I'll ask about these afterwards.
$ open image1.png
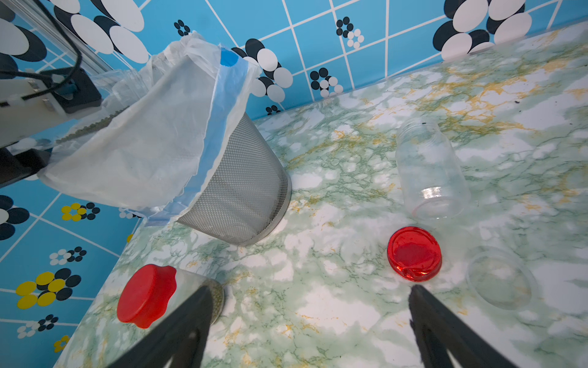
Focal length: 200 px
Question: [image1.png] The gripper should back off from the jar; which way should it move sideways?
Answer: left

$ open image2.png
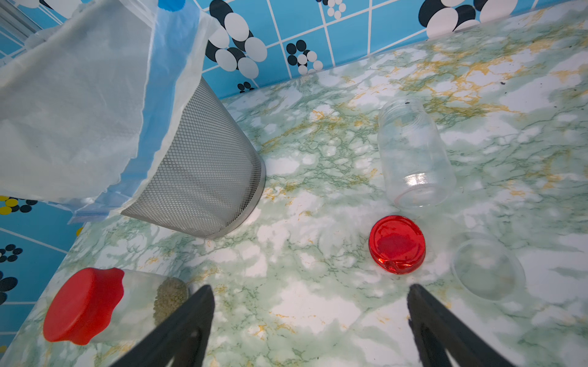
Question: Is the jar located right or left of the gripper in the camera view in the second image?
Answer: left

